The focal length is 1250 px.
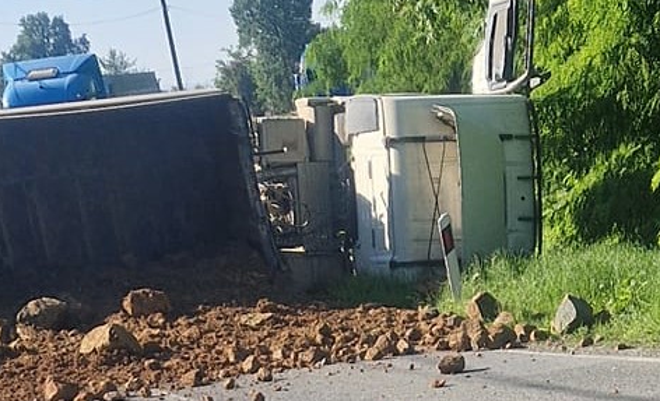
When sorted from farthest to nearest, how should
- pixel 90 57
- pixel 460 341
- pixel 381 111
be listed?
pixel 90 57 > pixel 381 111 > pixel 460 341

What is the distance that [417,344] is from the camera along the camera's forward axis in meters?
9.72

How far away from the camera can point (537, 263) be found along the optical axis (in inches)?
459

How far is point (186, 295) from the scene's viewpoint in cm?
1215

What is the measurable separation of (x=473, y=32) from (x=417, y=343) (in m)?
7.52

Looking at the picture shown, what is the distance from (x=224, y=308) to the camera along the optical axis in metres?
11.6

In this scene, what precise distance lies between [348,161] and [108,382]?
17.9ft

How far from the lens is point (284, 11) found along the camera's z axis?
79.6 meters

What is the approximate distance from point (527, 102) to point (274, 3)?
223 ft

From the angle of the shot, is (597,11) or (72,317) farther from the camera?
(597,11)

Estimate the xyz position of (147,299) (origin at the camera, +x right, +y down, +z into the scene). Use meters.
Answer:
(-1.64, 0.89, 11.23)

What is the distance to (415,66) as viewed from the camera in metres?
20.2

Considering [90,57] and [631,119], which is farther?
[90,57]

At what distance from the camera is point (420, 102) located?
12.5m

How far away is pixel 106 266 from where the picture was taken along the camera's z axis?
516 inches

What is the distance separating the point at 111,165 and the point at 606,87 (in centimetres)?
533

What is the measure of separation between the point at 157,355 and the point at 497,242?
4.33 m

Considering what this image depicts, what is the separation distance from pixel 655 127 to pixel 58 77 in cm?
1348

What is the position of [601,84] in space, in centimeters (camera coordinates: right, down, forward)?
(288, -123, 1333)

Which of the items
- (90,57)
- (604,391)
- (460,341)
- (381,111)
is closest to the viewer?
(604,391)

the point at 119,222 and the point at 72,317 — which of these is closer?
the point at 72,317

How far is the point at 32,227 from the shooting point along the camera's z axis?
12.9 m

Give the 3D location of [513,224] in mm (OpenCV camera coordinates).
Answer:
(1865, 241, 12753)
